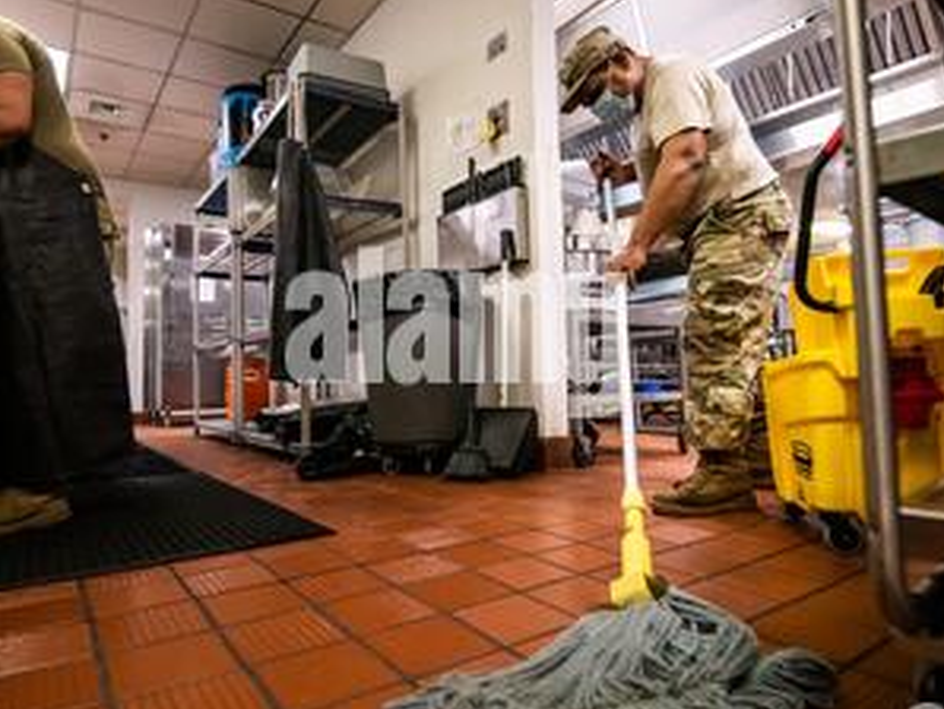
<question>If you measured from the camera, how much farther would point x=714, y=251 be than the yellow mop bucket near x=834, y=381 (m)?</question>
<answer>0.6</answer>
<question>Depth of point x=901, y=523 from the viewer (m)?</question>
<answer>0.8</answer>
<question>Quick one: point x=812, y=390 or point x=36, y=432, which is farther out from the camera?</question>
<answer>point x=36, y=432</answer>
